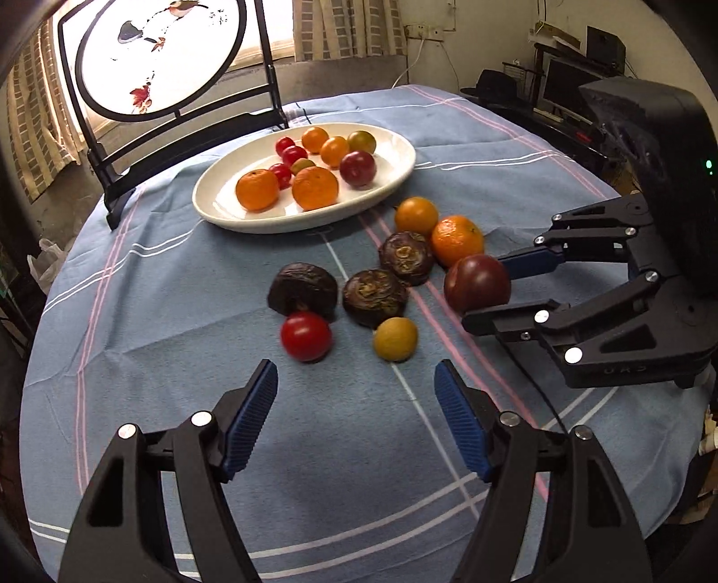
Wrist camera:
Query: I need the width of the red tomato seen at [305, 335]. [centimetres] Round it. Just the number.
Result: 3
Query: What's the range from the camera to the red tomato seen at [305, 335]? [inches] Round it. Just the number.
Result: 6
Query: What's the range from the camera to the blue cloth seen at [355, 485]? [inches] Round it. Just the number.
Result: 5
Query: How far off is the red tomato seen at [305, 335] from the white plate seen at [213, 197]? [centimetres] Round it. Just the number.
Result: 22
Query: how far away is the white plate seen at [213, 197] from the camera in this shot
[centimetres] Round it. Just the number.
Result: 27
